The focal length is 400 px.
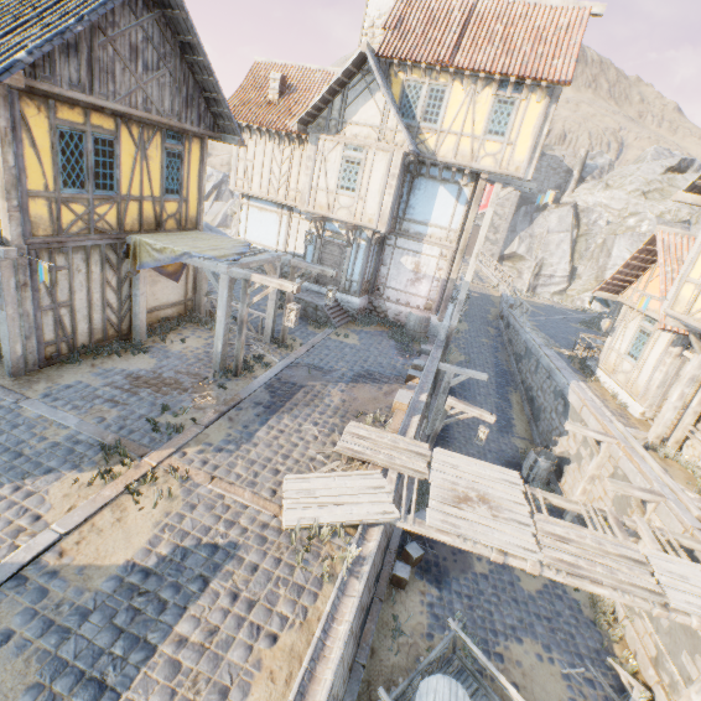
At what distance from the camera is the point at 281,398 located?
10498 mm

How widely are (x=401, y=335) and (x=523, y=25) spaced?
12.1 metres

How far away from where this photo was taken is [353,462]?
28.5 ft

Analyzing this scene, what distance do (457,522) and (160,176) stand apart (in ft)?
37.4

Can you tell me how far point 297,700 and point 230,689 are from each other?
2.55 ft

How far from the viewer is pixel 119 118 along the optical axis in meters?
9.30

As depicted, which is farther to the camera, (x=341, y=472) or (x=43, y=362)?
(x=43, y=362)

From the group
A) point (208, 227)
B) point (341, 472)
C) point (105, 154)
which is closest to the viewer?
point (341, 472)

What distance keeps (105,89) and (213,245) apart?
4.00 m

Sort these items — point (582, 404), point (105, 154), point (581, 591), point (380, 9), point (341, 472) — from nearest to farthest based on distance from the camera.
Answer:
point (341, 472), point (105, 154), point (581, 591), point (582, 404), point (380, 9)

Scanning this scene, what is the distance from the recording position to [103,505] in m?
6.43

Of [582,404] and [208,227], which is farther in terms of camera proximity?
[208,227]

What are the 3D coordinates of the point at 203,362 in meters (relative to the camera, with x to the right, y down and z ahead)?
(-4.19, 0.33, 11.40)

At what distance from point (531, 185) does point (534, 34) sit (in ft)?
16.7

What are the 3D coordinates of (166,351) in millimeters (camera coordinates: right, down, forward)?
(-5316, 7, 11558)

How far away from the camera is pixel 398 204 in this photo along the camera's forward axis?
16108mm

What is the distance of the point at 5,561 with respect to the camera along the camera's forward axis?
5351mm

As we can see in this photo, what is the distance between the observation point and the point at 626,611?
10124 mm

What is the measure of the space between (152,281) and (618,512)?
49.7ft

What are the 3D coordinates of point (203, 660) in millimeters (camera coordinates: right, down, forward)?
(-1749, 3698, 4821)

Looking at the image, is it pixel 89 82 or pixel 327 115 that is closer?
pixel 89 82

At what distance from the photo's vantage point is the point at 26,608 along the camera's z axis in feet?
16.3

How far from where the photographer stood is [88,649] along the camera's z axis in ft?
15.4
